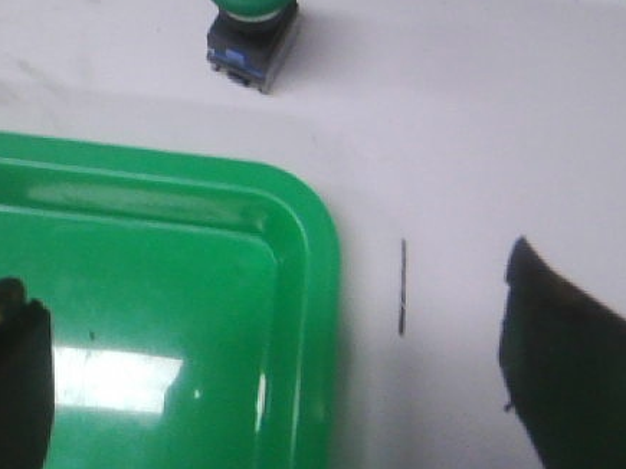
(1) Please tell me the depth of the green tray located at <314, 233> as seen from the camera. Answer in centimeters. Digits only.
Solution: 27.1
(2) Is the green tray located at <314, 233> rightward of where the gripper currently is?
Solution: Yes
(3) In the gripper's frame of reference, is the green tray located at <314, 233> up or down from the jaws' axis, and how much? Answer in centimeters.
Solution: down: 6.1
